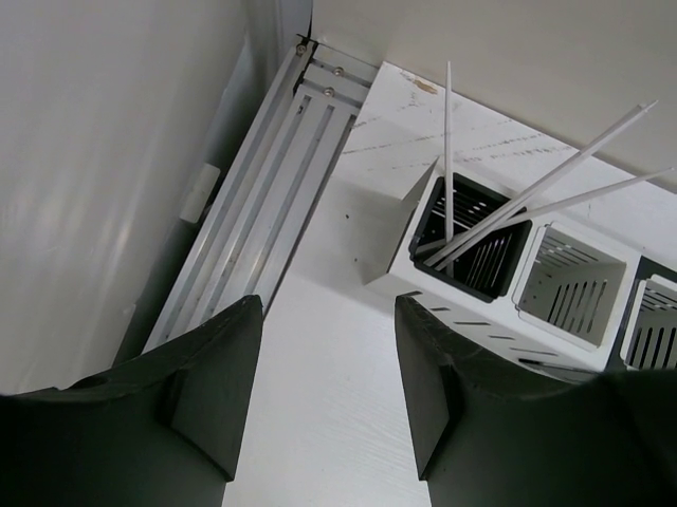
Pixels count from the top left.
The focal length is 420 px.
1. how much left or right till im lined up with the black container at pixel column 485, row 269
right: 13.5cm
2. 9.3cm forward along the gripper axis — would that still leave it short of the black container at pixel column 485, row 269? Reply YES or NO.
YES
